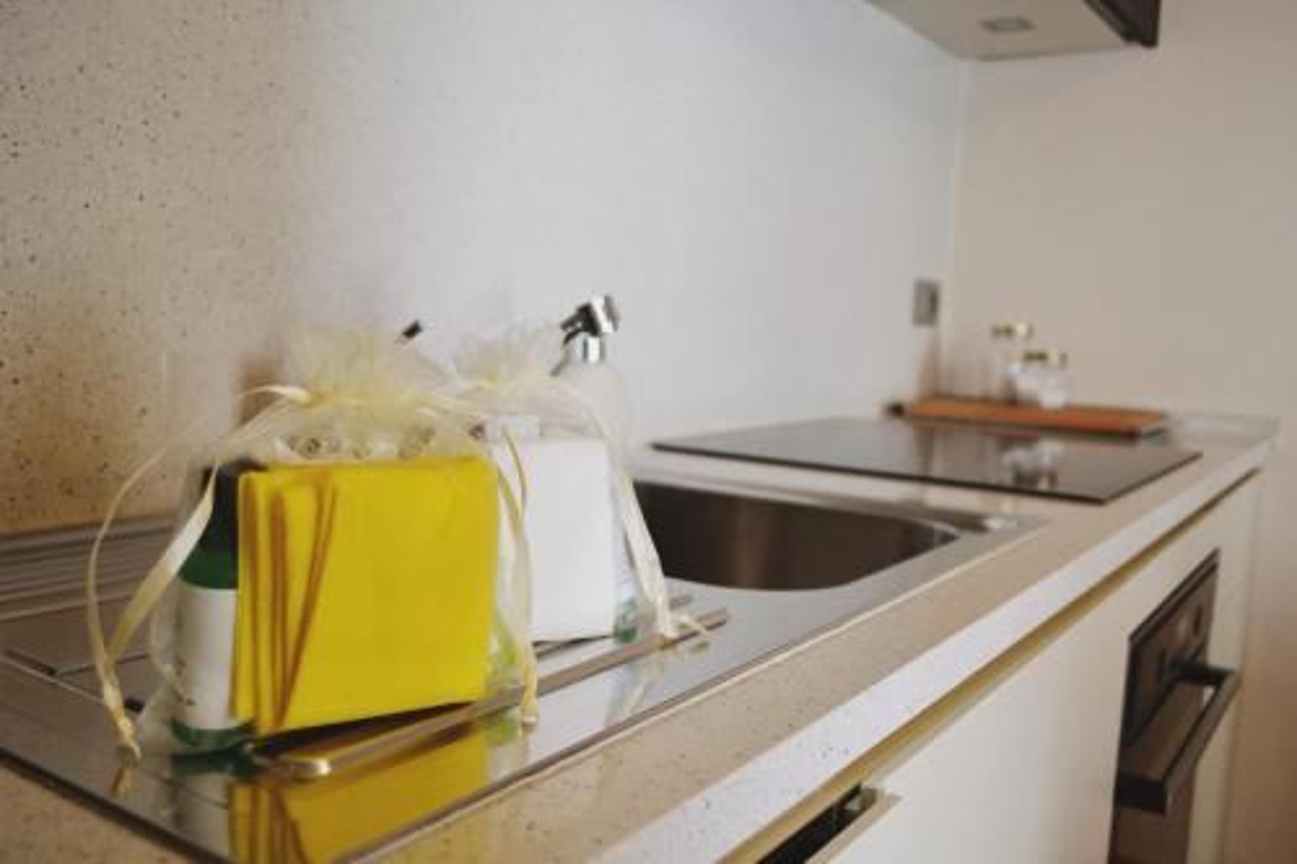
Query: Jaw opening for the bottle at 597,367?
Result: 0.06 m
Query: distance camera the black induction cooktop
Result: 2.24 m
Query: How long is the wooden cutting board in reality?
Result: 0.39 m
